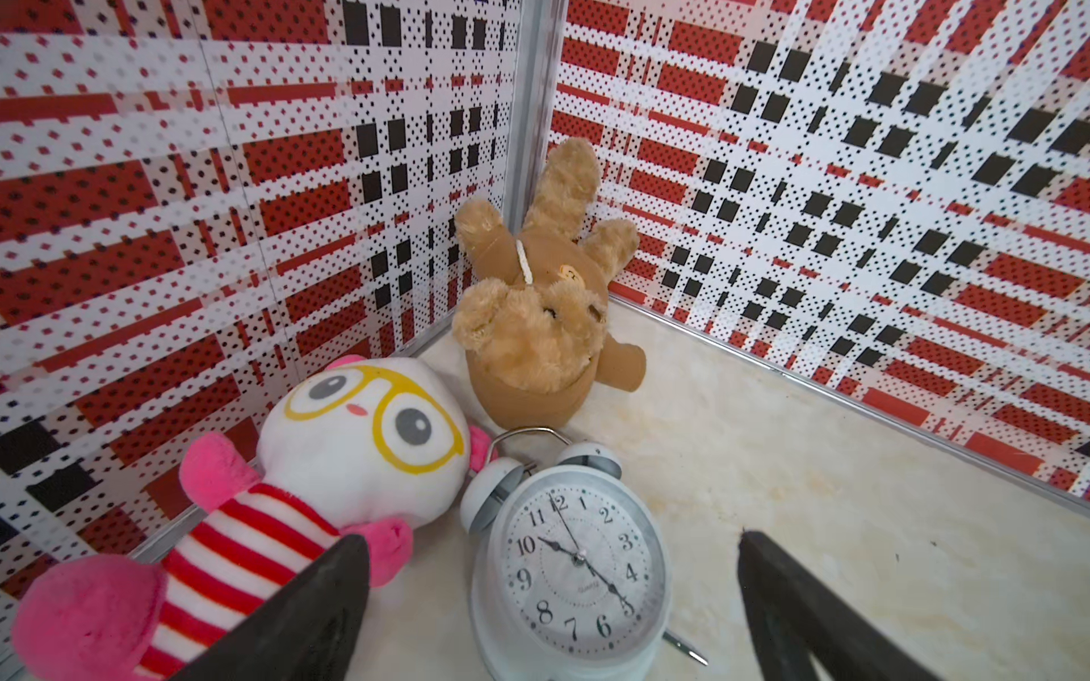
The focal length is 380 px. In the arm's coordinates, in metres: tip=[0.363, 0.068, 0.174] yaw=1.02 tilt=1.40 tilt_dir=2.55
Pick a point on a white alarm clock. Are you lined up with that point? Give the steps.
White alarm clock: at (581, 567)
Where the gripper would land, going straight down: below the image
Offset right in the image: about 0.040 m
Offset up in the image: about 0.053 m
Image right, in the arm's axes = (cos(yaw), sin(yaw)) = (cos(1.02), sin(1.02)) = (0.523, 0.852)
Image up, in the arm's axes = (-sin(yaw), cos(yaw)) = (-0.852, 0.523)
Move = offset right * image right + offset up * image up = 0.040 * (0.523, 0.852) + 0.053 * (-0.852, 0.523) = (-0.024, 0.062) m
New position = tip + move = (0.363, 0.068) + (-0.024, 0.062) = (0.339, 0.130) m
Distance to move = sqrt((-0.024)^2 + 0.062^2) = 0.066 m
Lined up (within 0.02 m)? 0.066 >= 0.02, so no
